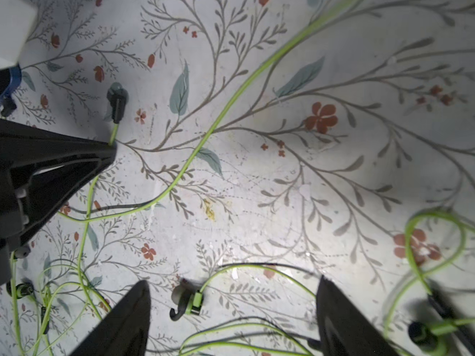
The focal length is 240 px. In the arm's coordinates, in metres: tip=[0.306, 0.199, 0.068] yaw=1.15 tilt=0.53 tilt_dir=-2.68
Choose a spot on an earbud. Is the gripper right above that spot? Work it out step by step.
Earbud: pixel (421, 335)
Where the gripper would land: (277, 233)
Offset right in the picture: about 0.073 m
Offset up in the picture: about -0.030 m
Picture right, in the arm's axes = (cos(yaw), sin(yaw)) = (cos(1.15), sin(1.15)) = (0.408, 0.913)
Picture up, in the arm's axes = (-sin(yaw), cos(yaw)) = (-0.913, 0.408)
Move = offset right * picture right + offset up * picture up = 0.073 * (0.408, 0.913) + (-0.030) * (-0.913, 0.408) = (0.057, 0.054) m
Goal = tip + move = (0.306, 0.199) + (0.057, 0.054) = (0.363, 0.253) m
Distance to move = sqrt(0.057^2 + 0.054^2) = 0.079 m
Lined up (within 0.02 m)? 0.079 >= 0.02, so no
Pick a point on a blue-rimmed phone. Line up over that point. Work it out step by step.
Blue-rimmed phone: pixel (0, 90)
Where the gripper would land: (277, 233)
Offset right in the picture: about -0.268 m
Offset up in the picture: about 0.088 m
Picture right, in the arm's axes = (cos(yaw), sin(yaw)) = (cos(1.15), sin(1.15)) = (0.408, 0.913)
Picture up, in the arm's axes = (-sin(yaw), cos(yaw)) = (-0.913, 0.408)
Move = offset right * picture right + offset up * picture up = -0.268 * (0.408, 0.913) + 0.088 * (-0.913, 0.408) = (-0.190, -0.209) m
Goal = tip + move = (0.306, 0.199) + (-0.190, -0.209) = (0.116, -0.010) m
Distance to move = sqrt((-0.190)^2 + (-0.209)^2) = 0.282 m
Lined up already (within 0.02 m)? 0.282 >= 0.02, so no
